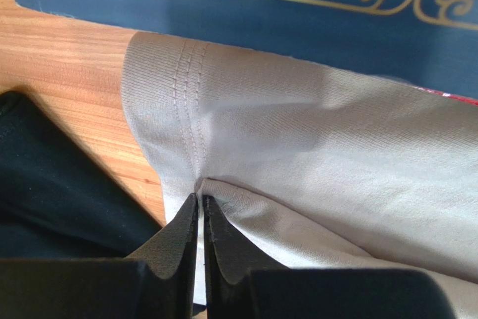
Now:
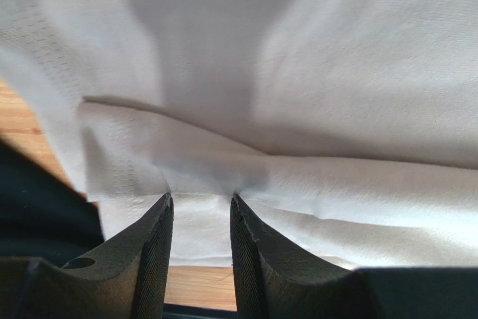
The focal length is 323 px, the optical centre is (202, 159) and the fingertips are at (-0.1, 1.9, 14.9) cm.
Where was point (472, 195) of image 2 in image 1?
out of view
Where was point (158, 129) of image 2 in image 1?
[264, 210]
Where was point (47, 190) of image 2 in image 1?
[141, 225]
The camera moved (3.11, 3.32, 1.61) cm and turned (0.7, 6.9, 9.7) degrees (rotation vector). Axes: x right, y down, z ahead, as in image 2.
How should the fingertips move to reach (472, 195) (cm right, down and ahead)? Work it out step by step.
Match in image 1: out of view, so can't triangulate
Depth by eye ≈ 13.1 cm
Right of the camera ≈ 11.1 cm
Down from the camera ≈ 1.4 cm
From the fingertips = (right, down, depth) − fingertips = (11.1, 1.4, 13.1) − (-0.1, 1.9, 14.9) = (11.2, -0.5, -1.8) cm
Between the fingers? no
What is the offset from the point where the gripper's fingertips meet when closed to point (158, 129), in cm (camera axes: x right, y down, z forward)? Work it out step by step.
Match in image 1: (264, 210)
Lens distortion: small
With the camera's turn undone = (264, 210) rotated by (-0.7, -6.9, -9.7) degrees = (233, 205)
Shift in y = 205 − 129 = 76 px
Pixels from centre = 205 − 159 = 46 px
Depth = (focal length × move down − pixels from centre × move ahead) / shift = (323 × 3.32 − 46 × 1.61) / 76 = (1072.36 − 74.06) / 76 = 998.3 / 76 = 13.1 cm
Right of the camera = (x − centre x) × depth / focal length = (158 − 202) × 13.1 / 323 = -1.8 cm
Down from the camera = (y − centre y) × depth / focal length = (129 − 159) × 13.1 / 323 = -1.2 cm
From the fingertips = (right, down, depth) − fingertips = (-1.8, -1.2, 13.1) − (-0.1, 1.9, 14.9) = (-1.7, -3.1, -1.8) cm
Between the fingers? no
